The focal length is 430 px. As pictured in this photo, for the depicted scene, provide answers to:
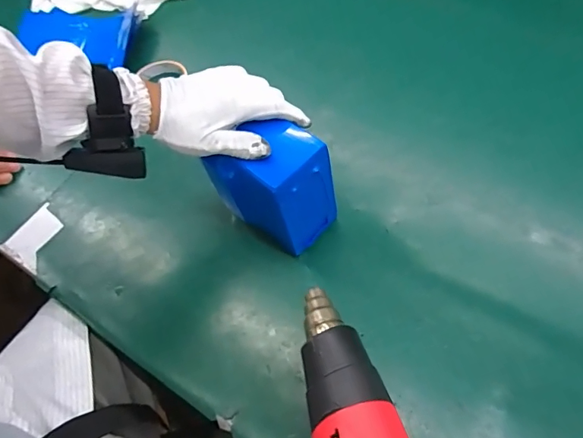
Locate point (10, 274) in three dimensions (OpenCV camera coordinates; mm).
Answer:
(-609, 122, 1020)

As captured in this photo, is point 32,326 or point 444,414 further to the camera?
point 32,326

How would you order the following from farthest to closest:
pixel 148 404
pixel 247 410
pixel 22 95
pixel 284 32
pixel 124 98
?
1. pixel 284 32
2. pixel 148 404
3. pixel 247 410
4. pixel 124 98
5. pixel 22 95

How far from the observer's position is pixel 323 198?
18.14 inches

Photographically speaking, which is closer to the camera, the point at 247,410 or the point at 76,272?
the point at 247,410

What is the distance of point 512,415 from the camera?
1.279 feet

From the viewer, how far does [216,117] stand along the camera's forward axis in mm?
404

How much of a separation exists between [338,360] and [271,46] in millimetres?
553

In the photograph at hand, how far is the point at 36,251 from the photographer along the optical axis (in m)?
0.575

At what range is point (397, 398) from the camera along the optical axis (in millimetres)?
414

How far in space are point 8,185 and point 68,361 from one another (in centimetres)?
28.1

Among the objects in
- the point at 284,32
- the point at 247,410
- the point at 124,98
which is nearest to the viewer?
the point at 124,98

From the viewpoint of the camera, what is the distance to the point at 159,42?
770 mm

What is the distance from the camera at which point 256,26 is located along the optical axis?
0.759m

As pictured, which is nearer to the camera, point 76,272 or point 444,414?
point 444,414

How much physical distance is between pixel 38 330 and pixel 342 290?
0.361m

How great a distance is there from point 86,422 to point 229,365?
0.474 feet

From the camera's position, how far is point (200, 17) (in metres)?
0.795

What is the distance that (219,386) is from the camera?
451mm

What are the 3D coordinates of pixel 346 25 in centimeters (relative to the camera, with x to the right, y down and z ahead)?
(9.4, -32.1, 71.1)

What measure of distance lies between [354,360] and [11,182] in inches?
21.62

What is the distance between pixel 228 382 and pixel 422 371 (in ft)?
0.648

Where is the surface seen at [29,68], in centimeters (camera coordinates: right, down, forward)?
(-19.4, -11.3, 34.7)
